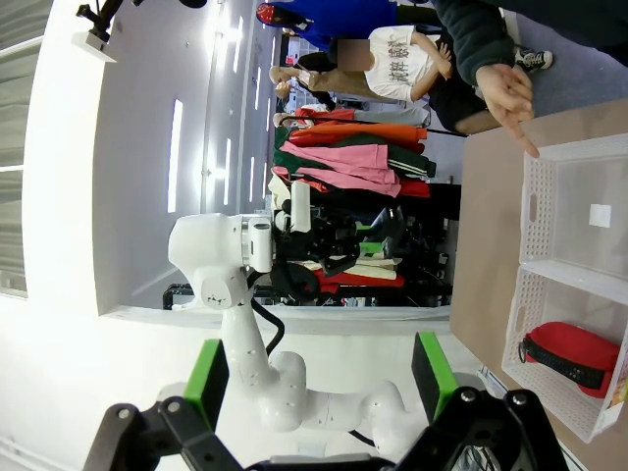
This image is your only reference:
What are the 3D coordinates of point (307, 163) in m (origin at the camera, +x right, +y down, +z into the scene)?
(-0.039, -0.409, 1.841)

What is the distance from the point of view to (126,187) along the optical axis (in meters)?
2.110

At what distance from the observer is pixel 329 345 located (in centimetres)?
184.4

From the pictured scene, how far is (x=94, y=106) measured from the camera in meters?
1.625

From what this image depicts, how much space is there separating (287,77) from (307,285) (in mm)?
2803

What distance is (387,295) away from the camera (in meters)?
2.499

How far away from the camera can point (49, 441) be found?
1850mm

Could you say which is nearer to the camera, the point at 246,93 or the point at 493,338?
the point at 493,338

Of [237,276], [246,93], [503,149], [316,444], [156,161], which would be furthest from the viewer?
[246,93]

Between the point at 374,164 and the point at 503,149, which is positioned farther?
the point at 374,164

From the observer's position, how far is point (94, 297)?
1746 mm

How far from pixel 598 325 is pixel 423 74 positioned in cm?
187.2

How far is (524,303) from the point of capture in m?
0.592

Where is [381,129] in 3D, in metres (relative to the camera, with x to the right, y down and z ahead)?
(0.361, -0.612, 1.857)

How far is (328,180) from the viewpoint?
5.959 feet

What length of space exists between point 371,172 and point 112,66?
1.675 meters

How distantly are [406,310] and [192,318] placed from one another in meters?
1.402
